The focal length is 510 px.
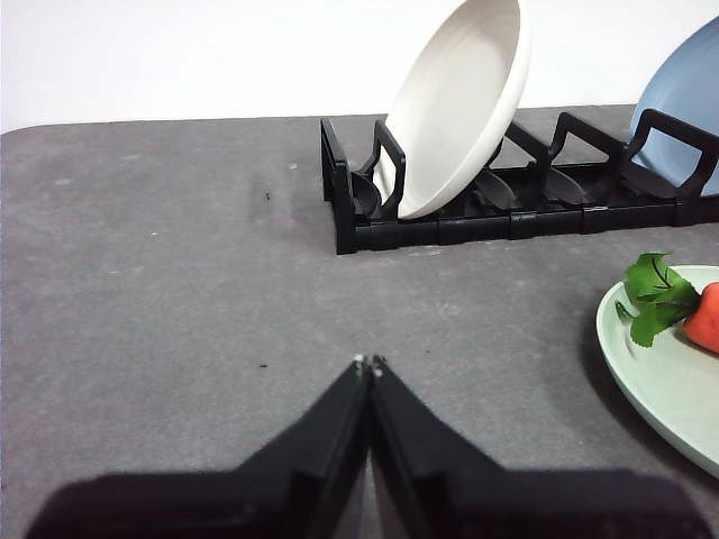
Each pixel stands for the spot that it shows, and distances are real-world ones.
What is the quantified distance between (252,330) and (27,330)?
5.64 inches

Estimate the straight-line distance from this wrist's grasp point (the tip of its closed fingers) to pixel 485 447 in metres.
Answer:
0.15

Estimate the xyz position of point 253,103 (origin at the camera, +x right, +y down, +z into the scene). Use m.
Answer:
(-0.163, -0.237, 0.728)

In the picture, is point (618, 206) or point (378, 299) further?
point (618, 206)

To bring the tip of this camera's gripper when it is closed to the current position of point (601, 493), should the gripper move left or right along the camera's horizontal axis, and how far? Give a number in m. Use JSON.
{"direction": "right", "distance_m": 0.025}

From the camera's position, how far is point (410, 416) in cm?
9.6

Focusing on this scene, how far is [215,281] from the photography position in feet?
1.25

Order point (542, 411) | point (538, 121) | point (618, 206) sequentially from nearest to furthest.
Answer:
point (542, 411)
point (618, 206)
point (538, 121)

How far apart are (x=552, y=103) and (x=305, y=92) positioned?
39.6cm

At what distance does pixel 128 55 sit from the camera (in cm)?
67.0

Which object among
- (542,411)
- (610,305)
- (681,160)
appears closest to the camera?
(542,411)

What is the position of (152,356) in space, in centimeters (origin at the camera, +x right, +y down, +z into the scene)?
(-13.1, 5.2, 31.1)

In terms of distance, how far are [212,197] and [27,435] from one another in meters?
0.29

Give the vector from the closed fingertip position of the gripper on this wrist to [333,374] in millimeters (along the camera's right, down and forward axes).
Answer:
(-20, 35, 168)

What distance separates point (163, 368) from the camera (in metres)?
0.30

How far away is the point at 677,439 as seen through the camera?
0.770ft

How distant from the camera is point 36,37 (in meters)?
0.64

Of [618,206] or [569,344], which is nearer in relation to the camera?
[569,344]

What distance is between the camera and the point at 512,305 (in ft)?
1.18

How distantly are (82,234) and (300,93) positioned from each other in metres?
0.40

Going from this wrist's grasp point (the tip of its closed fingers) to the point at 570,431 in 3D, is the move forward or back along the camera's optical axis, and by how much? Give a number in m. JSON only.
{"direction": "forward", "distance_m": 0.136}

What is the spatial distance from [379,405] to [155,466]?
191 millimetres

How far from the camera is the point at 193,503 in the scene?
53 mm

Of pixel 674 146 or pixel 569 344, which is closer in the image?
pixel 569 344

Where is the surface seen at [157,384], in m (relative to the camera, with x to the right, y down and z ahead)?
(-0.120, 0.065, 0.292)

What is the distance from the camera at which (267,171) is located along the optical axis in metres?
0.56

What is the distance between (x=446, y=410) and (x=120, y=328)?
0.21m
